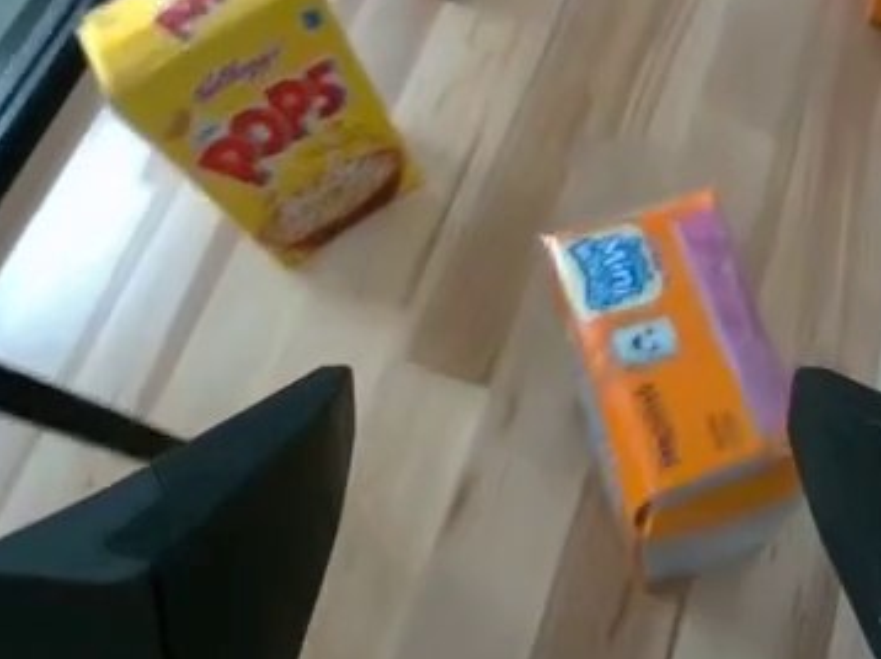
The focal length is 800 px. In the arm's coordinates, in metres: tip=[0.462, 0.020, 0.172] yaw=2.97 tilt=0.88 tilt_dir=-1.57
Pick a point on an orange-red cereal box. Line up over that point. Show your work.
Orange-red cereal box: pixel (665, 402)
Where the gripper would land: (622, 505)
Gap right in the picture ~ 0.010 m
Gap up in the picture ~ 0.018 m
Picture right, in the arm's axes = (cos(yaw), sin(yaw)) = (cos(2.97), sin(2.97)) = (-0.985, 0.171)
Picture up, in the arm's axes = (-sin(yaw), cos(yaw)) = (-0.171, -0.985)
Move = gap right * picture right + gap up * picture up = 0.010 * (-0.985, 0.171) + 0.018 * (-0.171, -0.985) = (-0.013, -0.016) m
Target = tip + move = (0.462, 0.020) + (-0.013, -0.016) = (0.449, 0.004) m
Distance to move = sqrt((-0.013)**2 + (-0.016)**2) = 0.021 m
Lined up before the move (within 0.02 m)? 0.021 >= 0.02, so no
